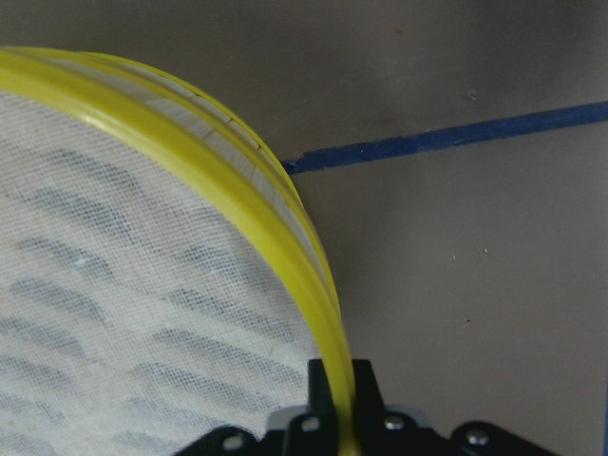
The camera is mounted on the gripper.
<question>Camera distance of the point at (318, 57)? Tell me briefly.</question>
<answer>Estimated at 21.4 centimetres.</answer>
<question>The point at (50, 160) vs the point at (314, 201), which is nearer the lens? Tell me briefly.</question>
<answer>The point at (50, 160) is closer to the camera.</answer>
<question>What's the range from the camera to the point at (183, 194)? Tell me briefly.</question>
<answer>It's 14.0 centimetres away.</answer>
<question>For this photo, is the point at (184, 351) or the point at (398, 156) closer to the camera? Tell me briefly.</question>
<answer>The point at (184, 351) is the nearer one.</answer>
